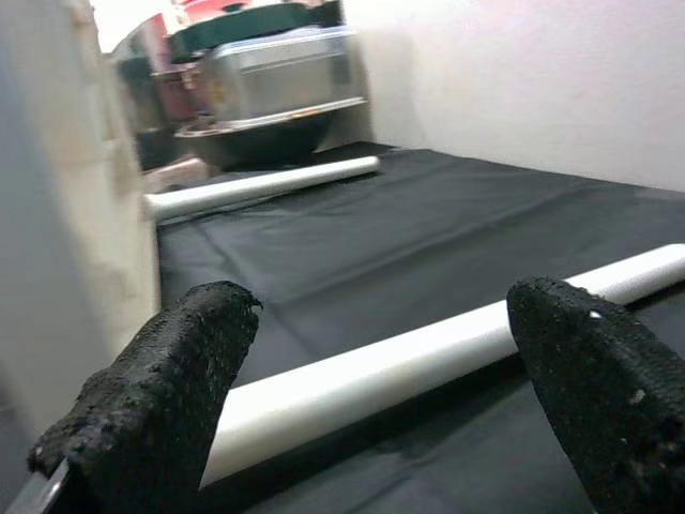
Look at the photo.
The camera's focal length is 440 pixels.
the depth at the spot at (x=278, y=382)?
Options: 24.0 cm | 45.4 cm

24.0 cm

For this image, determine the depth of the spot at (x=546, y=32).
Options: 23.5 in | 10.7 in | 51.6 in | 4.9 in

23.5 in

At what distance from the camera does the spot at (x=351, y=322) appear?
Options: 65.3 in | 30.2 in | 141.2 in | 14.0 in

14.0 in

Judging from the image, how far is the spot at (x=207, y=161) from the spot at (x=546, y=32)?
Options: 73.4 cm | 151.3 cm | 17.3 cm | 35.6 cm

73.4 cm

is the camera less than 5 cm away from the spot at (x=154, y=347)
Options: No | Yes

No

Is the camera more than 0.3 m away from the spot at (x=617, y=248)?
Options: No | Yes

Yes

